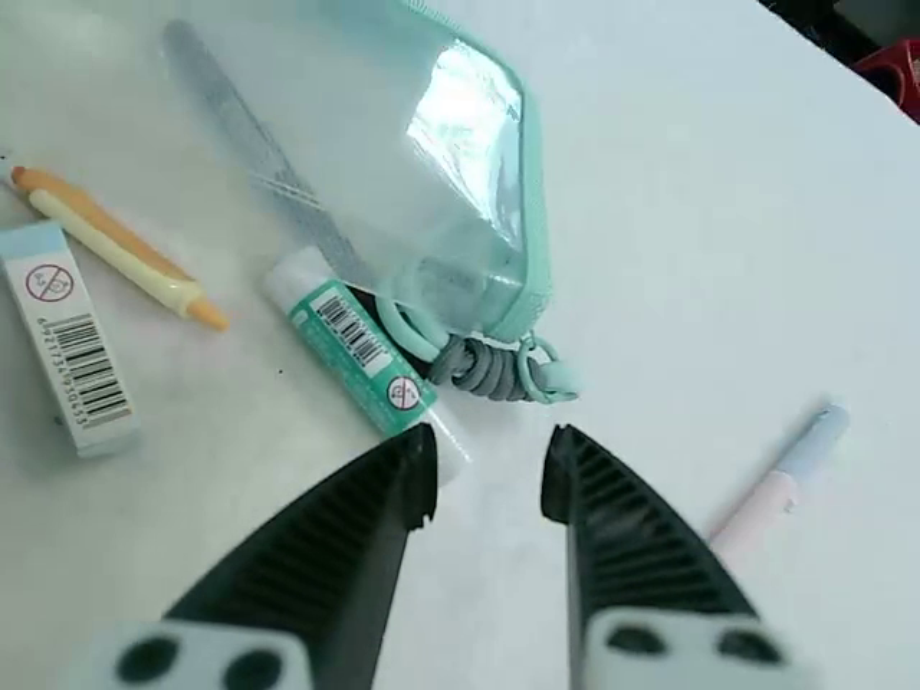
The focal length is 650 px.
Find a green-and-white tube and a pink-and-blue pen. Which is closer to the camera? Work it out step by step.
Green-and-white tube: at (361, 352), depth: about 18.8 cm
Pink-and-blue pen: at (776, 490), depth: about 25.8 cm
Compare the depths: 18.8 < 25.8
Closer to the camera: green-and-white tube
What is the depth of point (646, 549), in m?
0.095
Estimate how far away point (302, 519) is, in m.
0.101
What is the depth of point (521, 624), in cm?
20.1
